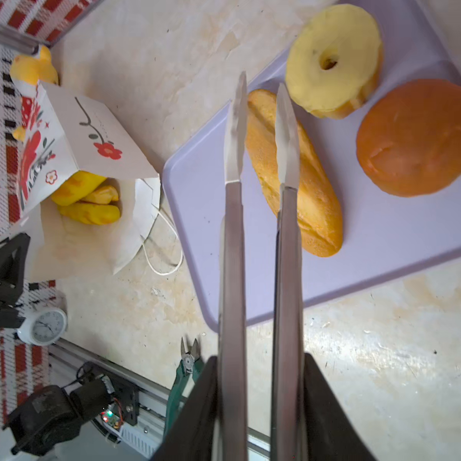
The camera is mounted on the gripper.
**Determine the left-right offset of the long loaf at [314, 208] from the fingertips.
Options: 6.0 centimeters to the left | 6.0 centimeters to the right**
6.0 centimeters to the right

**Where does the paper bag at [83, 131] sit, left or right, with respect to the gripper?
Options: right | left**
left

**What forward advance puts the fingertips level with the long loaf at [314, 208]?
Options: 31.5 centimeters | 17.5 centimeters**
17.5 centimeters

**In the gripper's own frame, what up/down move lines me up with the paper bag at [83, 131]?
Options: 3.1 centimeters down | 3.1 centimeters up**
3.1 centimeters up

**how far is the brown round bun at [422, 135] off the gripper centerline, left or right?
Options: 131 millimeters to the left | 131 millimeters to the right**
131 millimeters to the right

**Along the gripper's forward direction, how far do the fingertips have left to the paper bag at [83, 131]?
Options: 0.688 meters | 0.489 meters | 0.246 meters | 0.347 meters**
0.347 meters

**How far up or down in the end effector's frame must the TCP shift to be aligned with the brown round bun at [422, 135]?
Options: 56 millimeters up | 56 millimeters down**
56 millimeters up

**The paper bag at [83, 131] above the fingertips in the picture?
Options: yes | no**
yes

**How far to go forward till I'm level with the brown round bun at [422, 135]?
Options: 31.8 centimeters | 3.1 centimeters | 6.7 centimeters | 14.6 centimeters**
14.6 centimeters

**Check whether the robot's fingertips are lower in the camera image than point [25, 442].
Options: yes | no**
no

